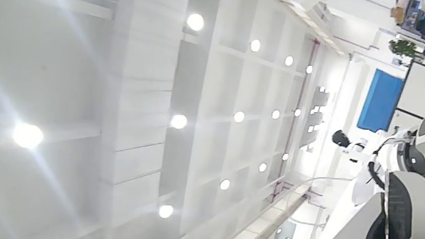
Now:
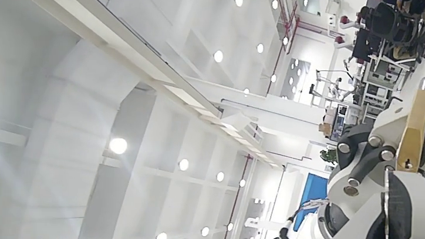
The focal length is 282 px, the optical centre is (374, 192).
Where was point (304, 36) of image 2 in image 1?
out of view
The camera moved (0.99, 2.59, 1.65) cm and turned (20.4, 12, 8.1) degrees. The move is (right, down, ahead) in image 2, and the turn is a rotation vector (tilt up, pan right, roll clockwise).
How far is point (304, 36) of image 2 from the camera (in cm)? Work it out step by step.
Match in image 1: out of view, so can't triangulate
Depth ≈ 634.3 cm
